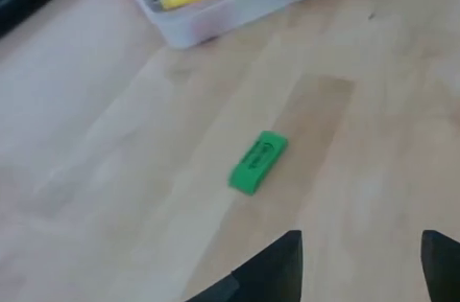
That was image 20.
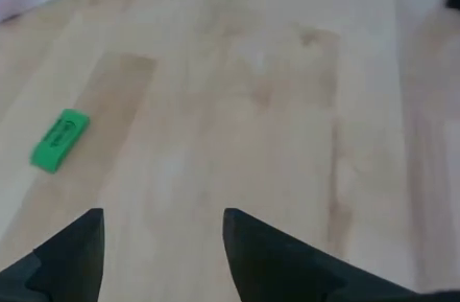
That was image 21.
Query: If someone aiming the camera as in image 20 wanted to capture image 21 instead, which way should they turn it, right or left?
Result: right
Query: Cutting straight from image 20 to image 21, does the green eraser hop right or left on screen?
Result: left
